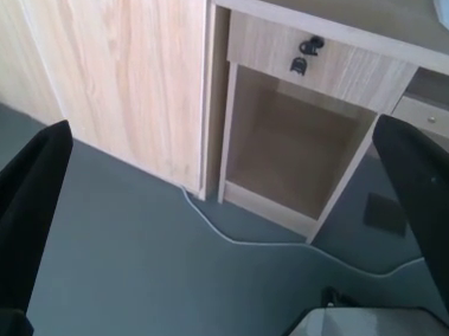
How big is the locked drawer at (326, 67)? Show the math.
Actual size ≈ 29.1 cm
Endpoints: (228, 37), (404, 91)
Size in the image = sqrt((404 - 228)^2 + (91 - 37)^2) = 184 px
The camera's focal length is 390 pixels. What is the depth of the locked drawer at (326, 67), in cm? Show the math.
Distance = focal length * actual size / size in the image = 390 * 29.1 / 184 = 61.7 cm
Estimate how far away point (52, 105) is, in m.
1.095
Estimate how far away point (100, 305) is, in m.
0.977
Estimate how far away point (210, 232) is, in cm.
109.7
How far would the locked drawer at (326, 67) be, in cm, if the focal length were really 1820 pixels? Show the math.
Distance = focal length * actual size / size in the image = 1820 * 29.1 / 184 = 287.8 cm
